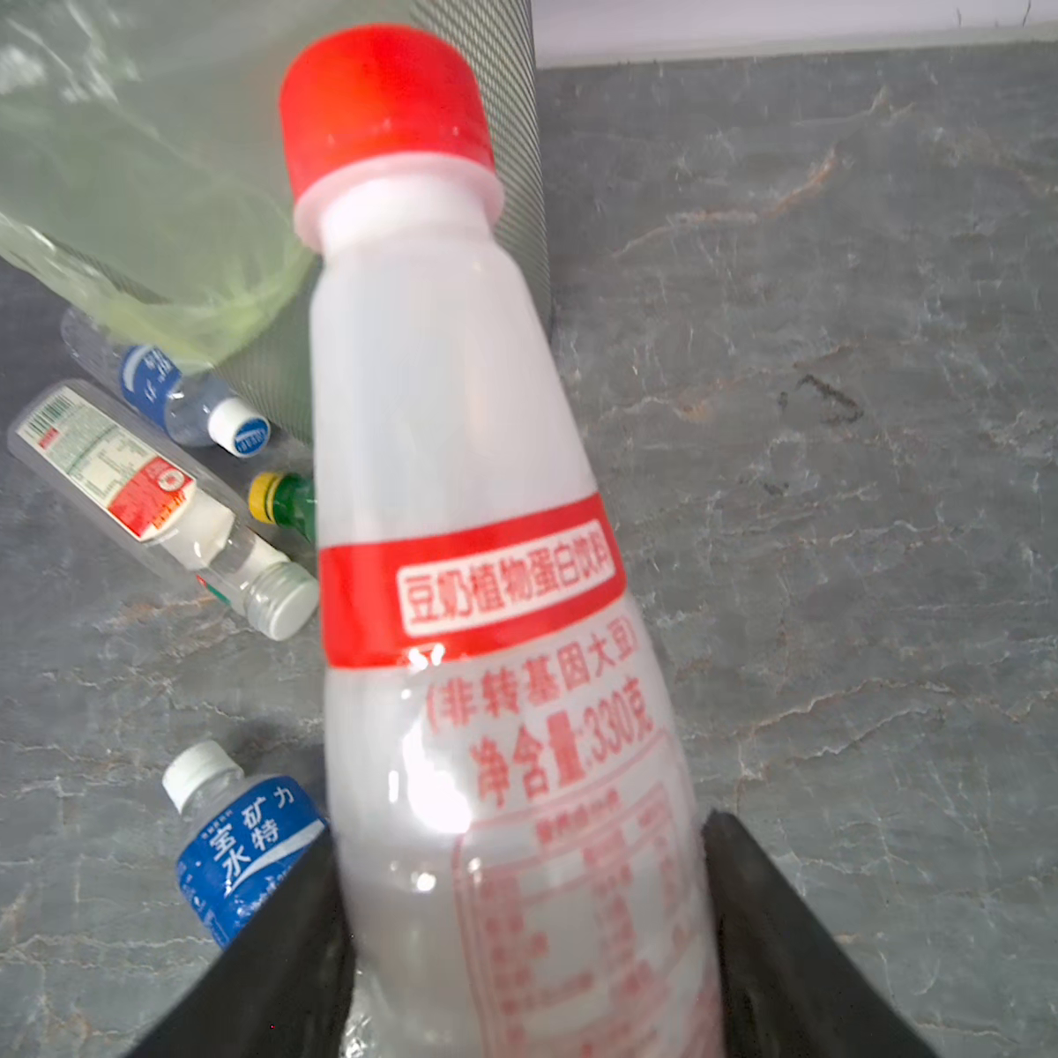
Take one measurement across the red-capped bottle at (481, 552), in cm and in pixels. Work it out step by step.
True size: about 3.7 cm
Opposite edges: (321, 581), (612, 529)
Apparent size = sqrt((612 - 321)^2 + (581 - 529)^2) = 296 px
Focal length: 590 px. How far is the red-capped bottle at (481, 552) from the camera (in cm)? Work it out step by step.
Distance from the camera = focal length * true size / apparent size = 590 * 3.7 / 296 = 7.4 cm
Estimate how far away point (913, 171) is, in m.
0.422
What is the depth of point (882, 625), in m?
0.324
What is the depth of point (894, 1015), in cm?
6.3
